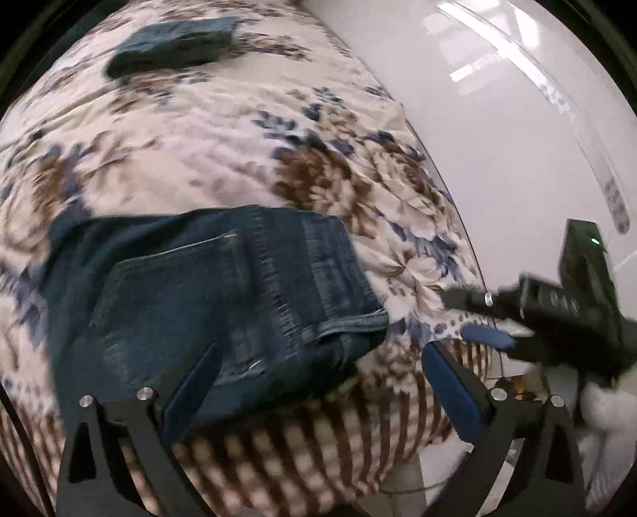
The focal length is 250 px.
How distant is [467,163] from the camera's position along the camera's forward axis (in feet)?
1.331

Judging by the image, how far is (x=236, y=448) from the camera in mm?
163

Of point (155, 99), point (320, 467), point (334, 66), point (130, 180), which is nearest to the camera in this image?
point (320, 467)

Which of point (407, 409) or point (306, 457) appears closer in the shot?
point (306, 457)

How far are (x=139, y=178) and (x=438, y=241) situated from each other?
429 mm

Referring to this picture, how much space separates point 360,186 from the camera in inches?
12.83

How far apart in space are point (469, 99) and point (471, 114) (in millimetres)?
39

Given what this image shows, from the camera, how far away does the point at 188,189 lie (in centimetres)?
23.3

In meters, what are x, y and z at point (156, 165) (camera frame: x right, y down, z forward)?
(-0.200, -0.126, 0.225)

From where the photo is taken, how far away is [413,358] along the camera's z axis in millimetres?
260

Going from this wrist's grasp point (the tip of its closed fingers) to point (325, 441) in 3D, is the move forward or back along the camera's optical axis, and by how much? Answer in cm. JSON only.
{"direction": "forward", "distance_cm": 6.3}

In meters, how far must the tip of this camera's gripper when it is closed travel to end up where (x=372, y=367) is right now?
0.138

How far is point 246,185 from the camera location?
260 millimetres

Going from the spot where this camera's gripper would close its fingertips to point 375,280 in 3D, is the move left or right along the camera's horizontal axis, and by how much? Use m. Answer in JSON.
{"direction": "right", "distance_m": 0.064}

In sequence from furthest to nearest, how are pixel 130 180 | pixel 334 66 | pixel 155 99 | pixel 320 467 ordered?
pixel 334 66 > pixel 155 99 > pixel 130 180 > pixel 320 467

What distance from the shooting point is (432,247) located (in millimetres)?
346

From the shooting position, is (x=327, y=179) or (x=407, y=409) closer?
(x=407, y=409)

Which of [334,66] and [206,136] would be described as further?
[334,66]

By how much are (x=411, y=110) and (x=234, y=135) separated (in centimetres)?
44.4

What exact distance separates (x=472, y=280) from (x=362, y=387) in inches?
10.95

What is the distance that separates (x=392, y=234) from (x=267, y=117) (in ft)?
0.833

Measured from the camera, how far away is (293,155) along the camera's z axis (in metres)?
0.300

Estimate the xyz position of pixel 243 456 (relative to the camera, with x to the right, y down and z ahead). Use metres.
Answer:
(-0.070, 0.168, 0.163)

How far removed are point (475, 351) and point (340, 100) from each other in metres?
0.508

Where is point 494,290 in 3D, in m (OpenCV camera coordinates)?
(0.350, 0.043, 0.404)

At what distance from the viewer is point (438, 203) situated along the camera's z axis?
394 mm

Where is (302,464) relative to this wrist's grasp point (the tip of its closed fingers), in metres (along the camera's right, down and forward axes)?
(-0.018, 0.150, 0.046)
